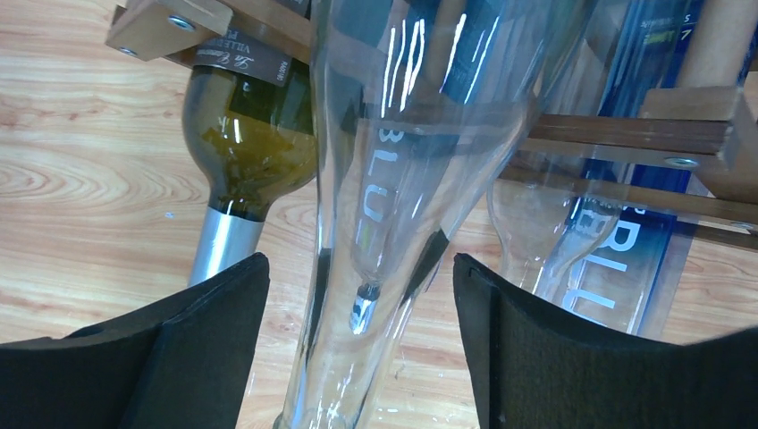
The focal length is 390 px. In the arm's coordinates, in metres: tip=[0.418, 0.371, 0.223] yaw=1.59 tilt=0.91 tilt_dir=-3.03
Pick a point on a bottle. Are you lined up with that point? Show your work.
Bottle: pixel (246, 116)
Going straight down, the gripper lands at: (359, 262)
Gap right in the image ≈ -0.053 m
Gap up in the image ≈ 0.062 m
Image right, in the arm's axes = (cos(yaw), sin(yaw)) = (cos(1.59), sin(1.59)) = (-0.019, 1.000)
Image up, in the arm's axes = (-sin(yaw), cos(yaw)) = (-1.000, -0.019)
Move = gap right × image right + gap up × image up = -0.053 × (-0.019, 1.000) + 0.062 × (-1.000, -0.019) = (-0.061, -0.054) m
Target = tip + move = (0.418, 0.371) + (-0.061, -0.054) = (0.357, 0.317) m
Length of the move = √((-0.061)² + (-0.054)²) = 0.081 m
Lined up (within 0.02 m)? 0.081 ≥ 0.02, so no
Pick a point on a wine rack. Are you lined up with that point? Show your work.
Wine rack: pixel (693, 131)
Going straight down, the gripper lands at: (359, 262)
Gap right in the image ≈ 0.094 m
Gap up in the image ≈ 0.038 m
Image right, in the arm's axes = (cos(yaw), sin(yaw)) = (cos(1.59), sin(1.59)) = (-0.019, 1.000)
Image up, in the arm's axes = (-sin(yaw), cos(yaw)) = (-1.000, -0.019)
Move = gap right × image right + gap up × image up = 0.094 × (-0.019, 1.000) + 0.038 × (-1.000, -0.019) = (-0.040, 0.093) m
Target = tip + move = (0.418, 0.371) + (-0.040, 0.093) = (0.378, 0.464) m
Length of the move = √((-0.040)² + 0.093²) = 0.101 m
Lined up (within 0.02 m)? 0.101 ≥ 0.02, so no
